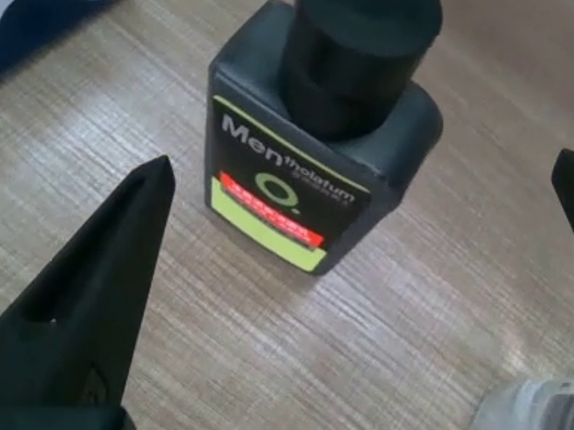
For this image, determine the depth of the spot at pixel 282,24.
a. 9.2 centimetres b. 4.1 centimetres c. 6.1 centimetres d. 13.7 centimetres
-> d.
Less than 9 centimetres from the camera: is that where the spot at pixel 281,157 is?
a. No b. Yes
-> a.
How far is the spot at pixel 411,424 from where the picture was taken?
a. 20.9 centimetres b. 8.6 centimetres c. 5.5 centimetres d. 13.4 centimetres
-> a.
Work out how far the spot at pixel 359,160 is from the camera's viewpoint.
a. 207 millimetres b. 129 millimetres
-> b.
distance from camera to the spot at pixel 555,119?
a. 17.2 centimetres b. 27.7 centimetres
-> b.
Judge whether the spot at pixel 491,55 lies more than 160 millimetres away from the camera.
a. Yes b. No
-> a.
